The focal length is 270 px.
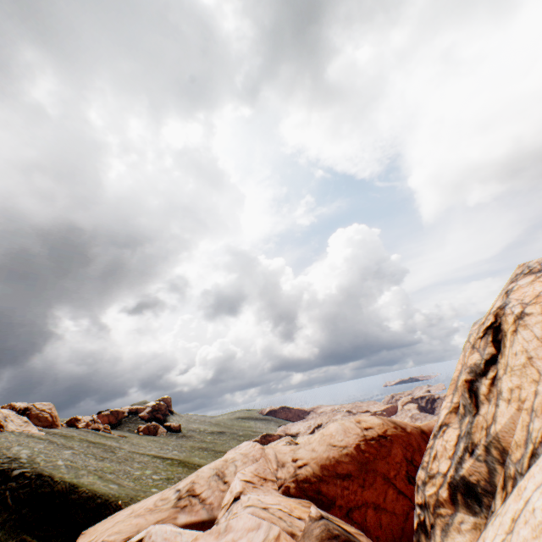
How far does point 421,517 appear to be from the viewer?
11.5 meters

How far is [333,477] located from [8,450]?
34999mm

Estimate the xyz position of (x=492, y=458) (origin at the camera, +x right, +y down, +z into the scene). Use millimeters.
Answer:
(7399, 6268, 9055)

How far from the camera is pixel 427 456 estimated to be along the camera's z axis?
12.1 metres

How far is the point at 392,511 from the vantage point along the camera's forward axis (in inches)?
592

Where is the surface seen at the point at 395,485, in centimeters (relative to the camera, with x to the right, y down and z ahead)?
(722, 1241, 1566)

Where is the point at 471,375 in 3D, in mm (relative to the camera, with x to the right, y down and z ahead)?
(8176, 4269, 11062)

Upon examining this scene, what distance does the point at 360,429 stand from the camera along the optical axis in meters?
18.5

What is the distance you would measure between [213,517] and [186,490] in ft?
9.04

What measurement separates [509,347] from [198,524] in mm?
17340

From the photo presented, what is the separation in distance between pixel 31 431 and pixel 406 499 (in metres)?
70.2

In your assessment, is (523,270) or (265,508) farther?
(265,508)

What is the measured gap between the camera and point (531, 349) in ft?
28.7

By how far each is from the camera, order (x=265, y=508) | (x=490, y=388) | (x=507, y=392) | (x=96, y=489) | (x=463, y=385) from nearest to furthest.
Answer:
1. (x=507, y=392)
2. (x=490, y=388)
3. (x=463, y=385)
4. (x=265, y=508)
5. (x=96, y=489)

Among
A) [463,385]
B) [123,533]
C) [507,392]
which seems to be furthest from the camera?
[123,533]

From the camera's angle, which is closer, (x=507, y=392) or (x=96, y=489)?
(x=507, y=392)

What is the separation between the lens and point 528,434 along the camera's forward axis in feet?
26.1

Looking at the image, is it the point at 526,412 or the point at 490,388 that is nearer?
the point at 526,412

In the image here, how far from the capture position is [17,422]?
54.2 meters

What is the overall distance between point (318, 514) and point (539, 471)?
7694 mm

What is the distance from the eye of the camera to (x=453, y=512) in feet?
32.3

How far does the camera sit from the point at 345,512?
592 inches

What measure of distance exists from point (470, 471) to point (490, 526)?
1781 millimetres
